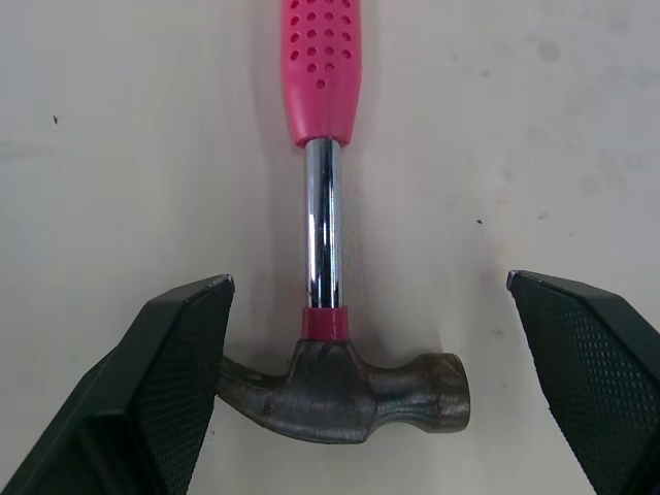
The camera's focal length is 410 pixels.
what depth is pixel column 209, row 384 at
Report lengths in inches. Format: JSON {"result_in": 3}
Guess how far the hammer near column 328, row 197 is from the lens. Report lengths in inches. Format: JSON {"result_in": 4}
Depth of pixel column 515, row 227 from the viewer? Report lengths in inches. Format: JSON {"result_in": 5}
Estimate, in the real 3D scene, the distance from pixel column 69, row 285 to the hammer near column 328, row 197. Report lengths in inches. Format: JSON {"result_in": 3}
please estimate depth for pixel column 215, row 75
Report lengths in inches. Format: JSON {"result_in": 5}
the depth at pixel column 246, row 194? Report lengths in inches. Format: JSON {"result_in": 5}
